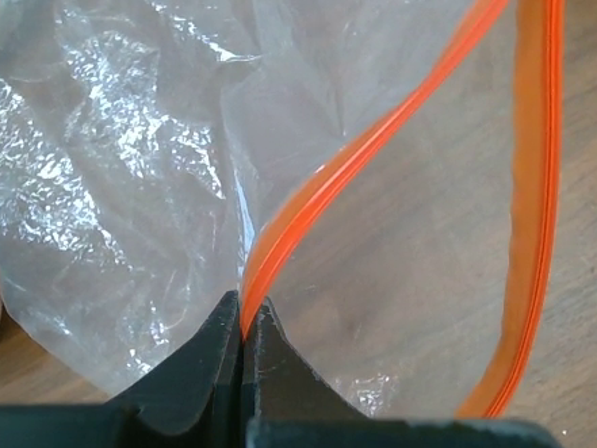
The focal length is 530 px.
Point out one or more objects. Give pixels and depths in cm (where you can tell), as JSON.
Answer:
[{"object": "bag", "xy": [107, 133], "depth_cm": 31.2}, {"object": "zipper", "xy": [534, 133]}]

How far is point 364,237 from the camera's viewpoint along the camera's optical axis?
0.307 meters

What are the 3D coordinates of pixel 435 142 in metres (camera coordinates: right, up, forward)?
(0.078, 0.046, 0.304)

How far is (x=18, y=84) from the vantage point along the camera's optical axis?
0.313m

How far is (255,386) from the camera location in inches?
3.31

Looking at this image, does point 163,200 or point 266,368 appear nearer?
point 266,368

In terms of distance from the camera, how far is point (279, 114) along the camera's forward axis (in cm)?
31.3

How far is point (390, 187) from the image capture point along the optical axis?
306mm

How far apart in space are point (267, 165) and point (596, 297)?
0.644 ft

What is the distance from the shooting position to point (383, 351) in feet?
0.997

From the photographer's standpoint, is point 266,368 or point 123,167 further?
point 123,167

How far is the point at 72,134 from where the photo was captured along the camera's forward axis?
0.312 metres

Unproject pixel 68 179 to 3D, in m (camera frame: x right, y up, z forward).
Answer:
(-0.139, 0.027, 0.311)

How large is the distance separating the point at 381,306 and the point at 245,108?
140 mm

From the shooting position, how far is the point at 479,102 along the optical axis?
0.302 metres

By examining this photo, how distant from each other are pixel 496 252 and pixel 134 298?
0.212m

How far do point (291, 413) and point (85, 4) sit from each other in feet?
1.041
